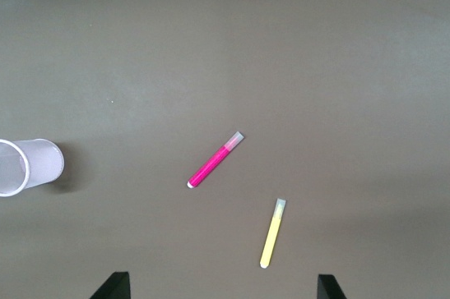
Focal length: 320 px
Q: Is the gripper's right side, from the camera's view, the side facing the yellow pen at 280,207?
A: yes
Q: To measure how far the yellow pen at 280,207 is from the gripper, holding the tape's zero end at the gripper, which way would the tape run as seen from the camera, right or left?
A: right
